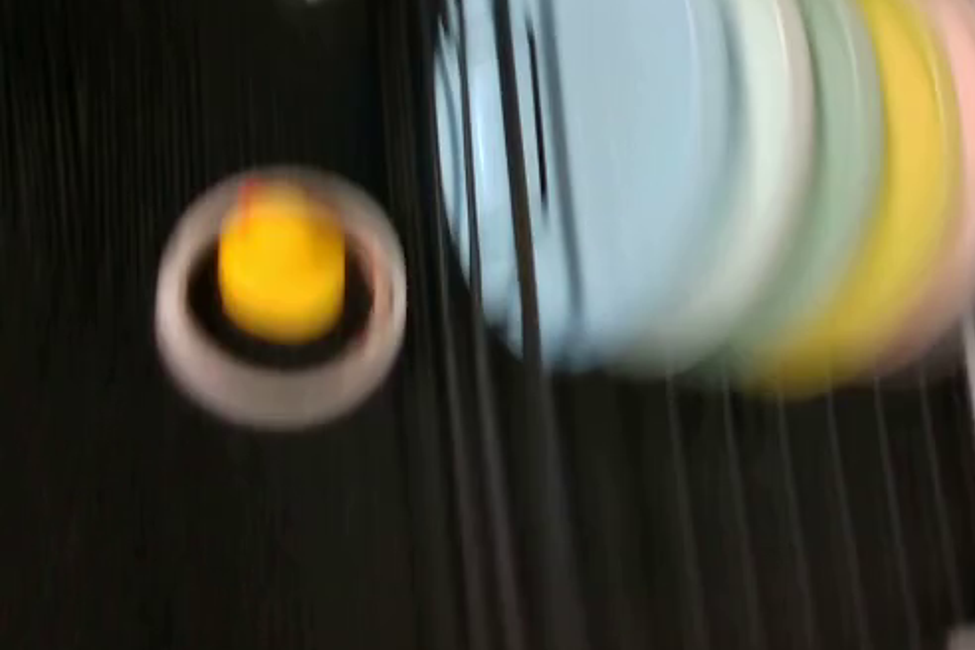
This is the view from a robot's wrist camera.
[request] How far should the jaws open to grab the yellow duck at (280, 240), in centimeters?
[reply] 4.8 centimeters
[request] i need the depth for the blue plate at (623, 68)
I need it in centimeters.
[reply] 44.1 centimeters
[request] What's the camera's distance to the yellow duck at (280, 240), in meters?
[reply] 0.478 meters
